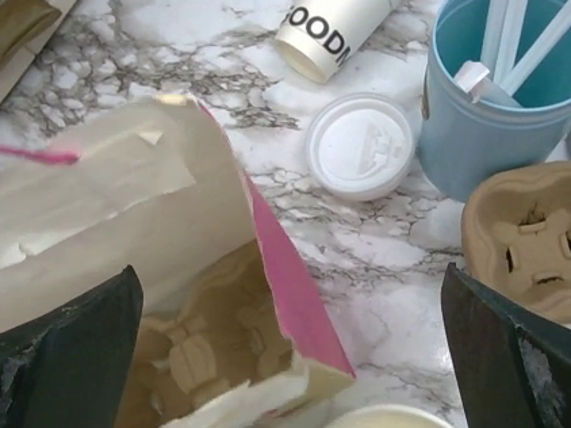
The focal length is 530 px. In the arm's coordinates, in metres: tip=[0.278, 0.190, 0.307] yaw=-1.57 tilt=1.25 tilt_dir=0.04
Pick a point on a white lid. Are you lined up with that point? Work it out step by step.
White lid: at (359, 138)
Going straight down, the gripper lands at: (354, 375)
Error right in the picture ≈ 0.015 m
Error up in the picture ≈ 0.193 m
Picture right, in the arm's axes = (cos(yaw), sin(yaw)) = (cos(-1.57), sin(-1.57)) = (0.001, -1.000)
Picture up, in the arm's axes = (-sin(yaw), cos(yaw)) = (1.000, 0.001)
Move = error right · picture right + error up · picture up = 0.015 · (0.001, -1.000) + 0.193 · (1.000, 0.001) = (0.193, -0.015) m
Target = tip + move = (0.278, 0.190) + (0.193, -0.015) = (0.471, 0.175) m
Length of the move = √(0.193² + (-0.015)²) = 0.194 m
Lined up (within 0.02 m)? 0.194 ≥ 0.02, so no
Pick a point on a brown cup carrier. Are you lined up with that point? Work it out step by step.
Brown cup carrier: at (564, 237)
Going straight down, the gripper lands at: (354, 375)
Error right in the picture ≈ 0.160 m
Error up in the picture ≈ 0.087 m
Picture right, in the arm's axes = (cos(yaw), sin(yaw)) = (cos(-1.57), sin(-1.57)) = (0.001, -1.000)
Picture up, in the arm's axes = (-sin(yaw), cos(yaw)) = (1.000, 0.001)
Move = error right · picture right + error up · picture up = 0.160 · (0.001, -1.000) + 0.087 · (1.000, 0.001) = (0.087, -0.160) m
Target = tip + move = (0.278, 0.190) + (0.087, -0.160) = (0.365, 0.030) m
Length of the move = √(0.087² + (-0.160)²) = 0.182 m
Lined up (within 0.02 m)? 0.182 ≥ 0.02, so no
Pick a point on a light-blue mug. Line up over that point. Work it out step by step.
Light-blue mug: at (471, 140)
Going straight down, the gripper lands at: (354, 375)
Error right in the picture ≈ 0.091 m
Error up in the picture ≈ 0.138 m
Picture right, in the arm's axes = (cos(yaw), sin(yaw)) = (cos(-1.57), sin(-1.57)) = (0.001, -1.000)
Picture up, in the arm's axes = (-sin(yaw), cos(yaw)) = (1.000, 0.001)
Move = error right · picture right + error up · picture up = 0.091 · (0.001, -1.000) + 0.138 · (1.000, 0.001) = (0.138, -0.091) m
Target = tip + move = (0.278, 0.190) + (0.138, -0.091) = (0.416, 0.099) m
Length of the move = √(0.138² + (-0.091)²) = 0.165 m
Lined up before the move (within 0.02 m)? 0.165 ≥ 0.02, so no
